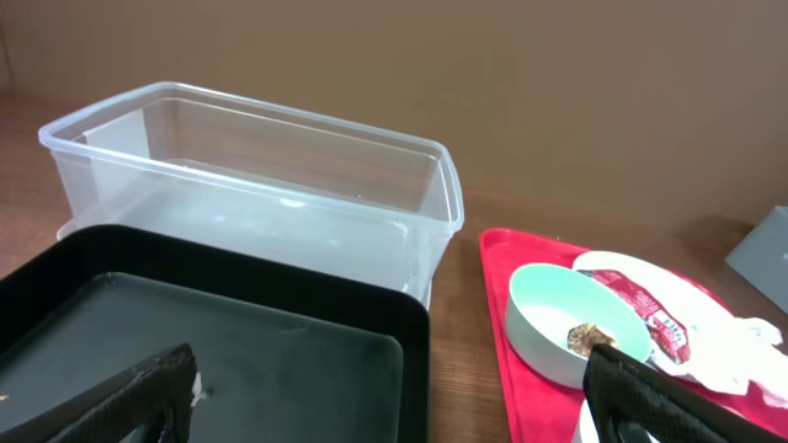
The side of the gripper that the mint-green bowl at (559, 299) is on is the right.
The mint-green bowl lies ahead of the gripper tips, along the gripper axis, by 242 mm.
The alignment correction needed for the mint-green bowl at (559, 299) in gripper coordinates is 159 mm right and 163 mm down.
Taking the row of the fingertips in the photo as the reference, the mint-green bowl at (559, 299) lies above it.
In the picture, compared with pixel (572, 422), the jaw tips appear higher.
